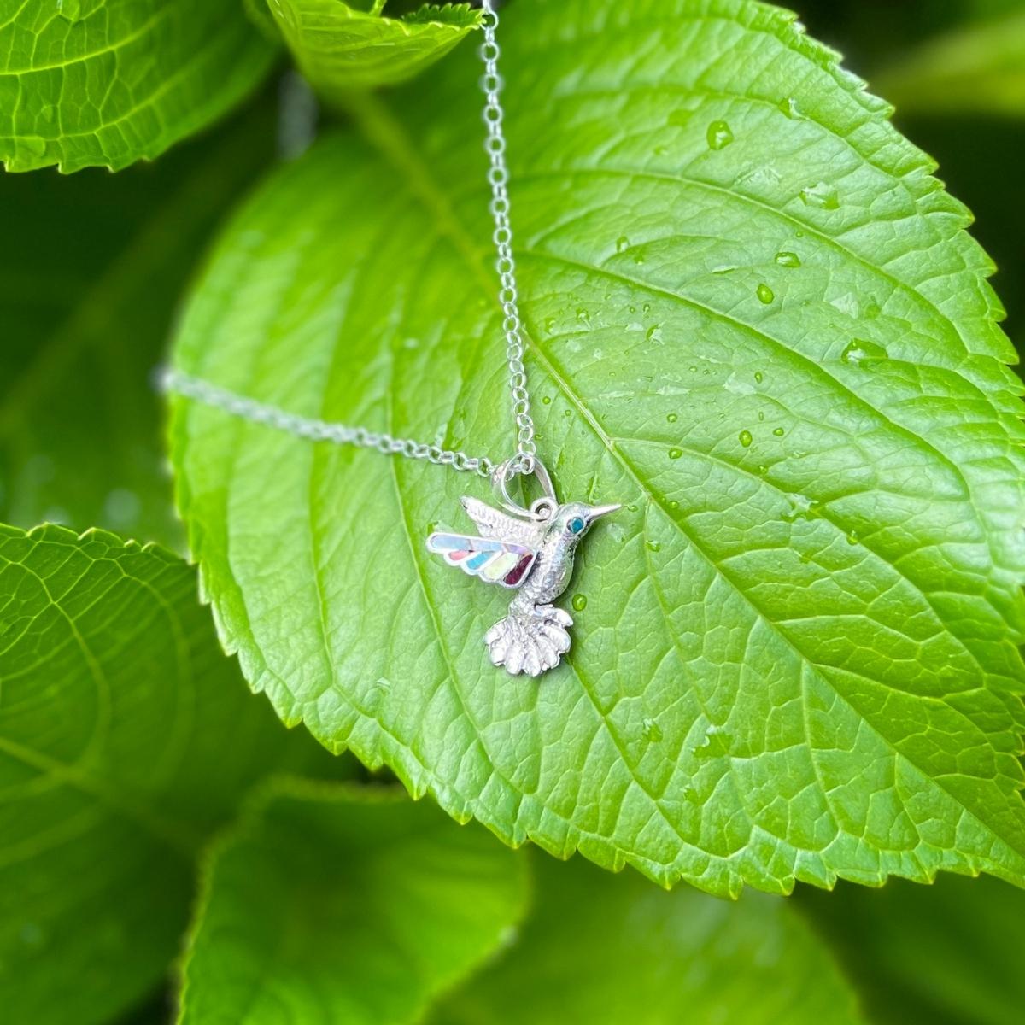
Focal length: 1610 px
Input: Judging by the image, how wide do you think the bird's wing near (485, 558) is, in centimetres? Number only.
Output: 0.4
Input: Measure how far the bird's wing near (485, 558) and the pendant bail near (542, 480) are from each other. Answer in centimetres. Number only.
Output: 1.0
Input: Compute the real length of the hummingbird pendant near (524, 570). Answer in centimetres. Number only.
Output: 2.2
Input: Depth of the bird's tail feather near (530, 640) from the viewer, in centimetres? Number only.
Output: 16.2
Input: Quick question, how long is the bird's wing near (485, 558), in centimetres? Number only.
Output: 1.1
